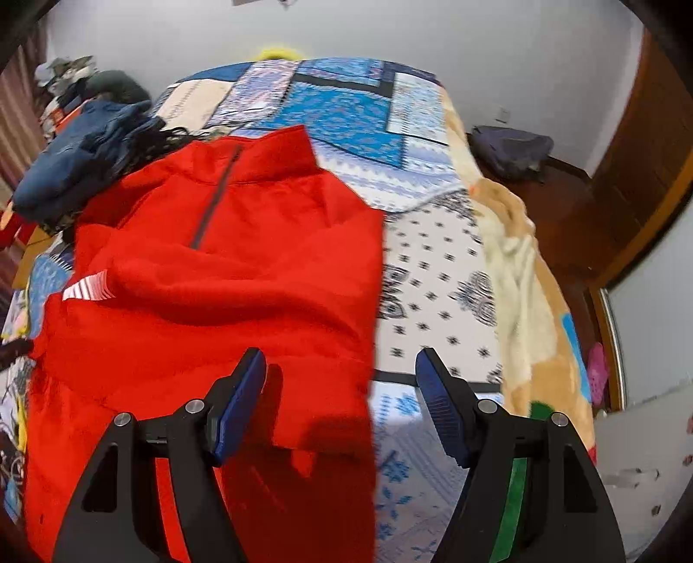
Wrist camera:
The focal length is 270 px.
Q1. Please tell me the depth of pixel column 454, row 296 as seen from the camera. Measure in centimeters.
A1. Roughly 17.9cm.

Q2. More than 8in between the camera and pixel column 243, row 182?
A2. Yes.

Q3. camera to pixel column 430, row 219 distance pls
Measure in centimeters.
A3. Roughly 23.9cm.

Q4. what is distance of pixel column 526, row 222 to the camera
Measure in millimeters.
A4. Roughly 267mm.

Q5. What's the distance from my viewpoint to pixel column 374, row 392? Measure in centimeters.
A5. Roughly 13.8cm.

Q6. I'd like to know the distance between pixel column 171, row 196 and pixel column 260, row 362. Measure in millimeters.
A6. Roughly 287mm.

